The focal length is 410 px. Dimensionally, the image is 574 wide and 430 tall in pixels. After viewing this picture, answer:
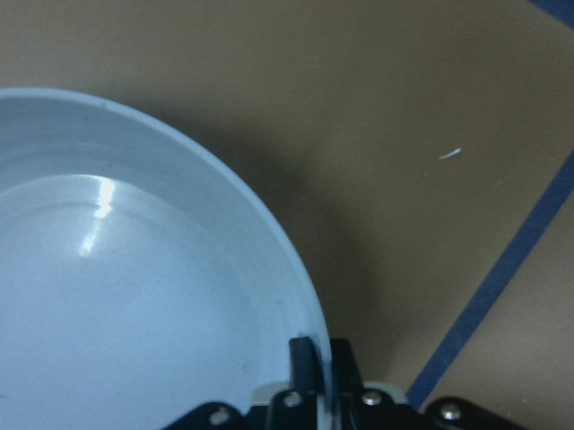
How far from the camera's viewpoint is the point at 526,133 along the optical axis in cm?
15.8

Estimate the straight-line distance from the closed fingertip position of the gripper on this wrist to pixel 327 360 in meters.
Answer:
0.022

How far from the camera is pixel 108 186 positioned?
0.177 meters

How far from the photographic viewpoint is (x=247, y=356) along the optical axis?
187 millimetres

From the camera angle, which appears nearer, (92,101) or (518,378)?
(92,101)

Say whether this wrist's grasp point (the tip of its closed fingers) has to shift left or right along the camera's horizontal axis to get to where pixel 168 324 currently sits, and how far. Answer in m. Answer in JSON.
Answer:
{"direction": "left", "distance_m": 0.067}

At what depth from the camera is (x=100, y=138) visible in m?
0.162

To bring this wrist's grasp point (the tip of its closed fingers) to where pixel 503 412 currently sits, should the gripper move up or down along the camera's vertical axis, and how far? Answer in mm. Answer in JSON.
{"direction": "down", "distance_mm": 31}

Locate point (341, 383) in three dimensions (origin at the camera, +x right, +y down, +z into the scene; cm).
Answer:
(1.5, 5.2, 12.5)

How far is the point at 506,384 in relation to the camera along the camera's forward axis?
18.4 centimetres

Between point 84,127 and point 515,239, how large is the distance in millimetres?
176

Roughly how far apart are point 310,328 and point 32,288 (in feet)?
0.402

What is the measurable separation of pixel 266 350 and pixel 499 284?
10.3 cm

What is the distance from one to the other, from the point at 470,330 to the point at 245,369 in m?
0.100

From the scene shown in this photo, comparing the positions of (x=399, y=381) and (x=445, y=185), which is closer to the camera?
(x=445, y=185)

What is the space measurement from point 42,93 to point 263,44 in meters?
0.080

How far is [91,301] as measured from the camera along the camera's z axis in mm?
184

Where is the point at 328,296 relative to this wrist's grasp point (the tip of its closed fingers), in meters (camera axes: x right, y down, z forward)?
(0.004, -0.025, 0.015)

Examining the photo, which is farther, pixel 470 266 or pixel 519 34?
pixel 470 266

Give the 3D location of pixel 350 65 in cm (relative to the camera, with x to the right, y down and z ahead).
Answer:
(2.1, -5.4, 15.3)

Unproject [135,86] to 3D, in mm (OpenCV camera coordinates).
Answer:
(-58, -47, 154)

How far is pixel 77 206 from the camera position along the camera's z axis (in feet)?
0.584

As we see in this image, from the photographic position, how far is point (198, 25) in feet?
0.490

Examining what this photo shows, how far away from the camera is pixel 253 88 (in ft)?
0.507

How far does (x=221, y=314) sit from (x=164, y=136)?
83mm
